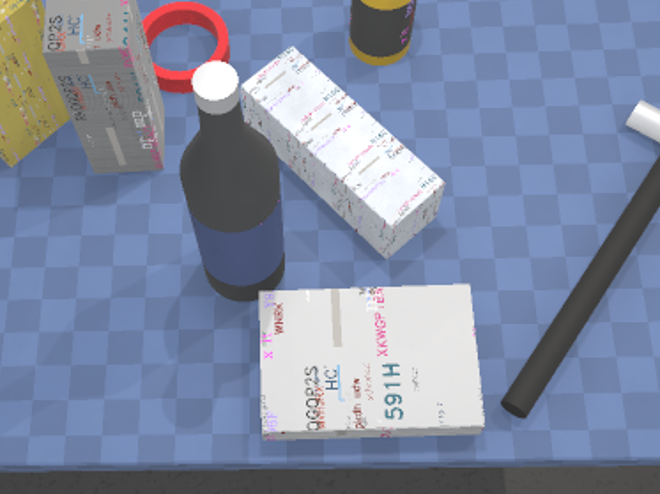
the hammer at (620, 243) camera distance: 87.8 cm
estimated 3D distance, the spot at pixel (391, 209) to the book at (368, 363): 13.6 cm
the spot at pixel (275, 163) compared to the spot at pixel (391, 209), nearer: the spot at pixel (275, 163)
distance from camera to the spot at pixel (25, 25): 81.2 cm
est. distance the spot at pixel (381, 308) to the hammer at (620, 243): 22.6 cm
deeper of the spot at pixel (381, 308) and the spot at pixel (441, 487): the spot at pixel (441, 487)
camera-to-book at (368, 363) distance: 82.1 cm
